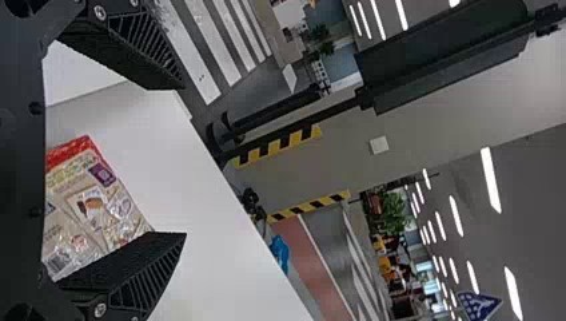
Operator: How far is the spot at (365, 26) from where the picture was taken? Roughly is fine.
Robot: The spot at (365, 26) sits about 10.10 metres away.
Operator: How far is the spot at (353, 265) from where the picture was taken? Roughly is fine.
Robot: The spot at (353, 265) sits about 5.87 metres away.
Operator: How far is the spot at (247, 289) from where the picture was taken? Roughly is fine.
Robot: The spot at (247, 289) sits about 0.63 metres away.
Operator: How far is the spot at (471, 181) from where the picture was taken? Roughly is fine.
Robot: The spot at (471, 181) sits about 5.75 metres away.
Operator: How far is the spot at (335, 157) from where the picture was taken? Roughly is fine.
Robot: The spot at (335, 157) sits about 2.35 metres away.
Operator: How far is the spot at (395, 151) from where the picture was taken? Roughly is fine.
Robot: The spot at (395, 151) sits about 2.27 metres away.
